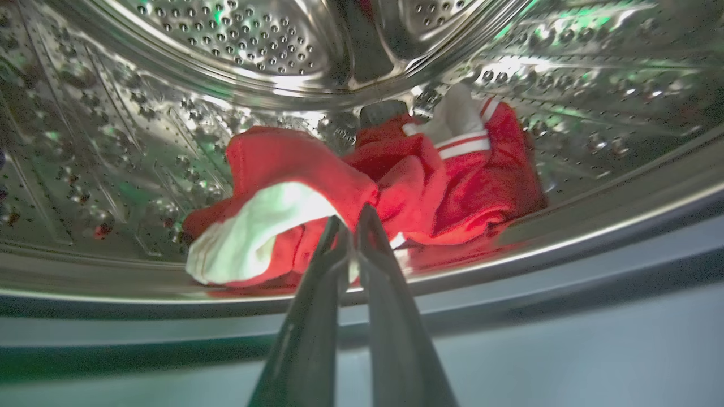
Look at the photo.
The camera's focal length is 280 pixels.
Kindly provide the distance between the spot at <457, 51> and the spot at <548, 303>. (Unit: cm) Roughly 34.3 cm
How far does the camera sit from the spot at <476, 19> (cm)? Roughly 34.7 cm
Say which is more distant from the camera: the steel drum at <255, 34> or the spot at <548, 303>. The steel drum at <255, 34>
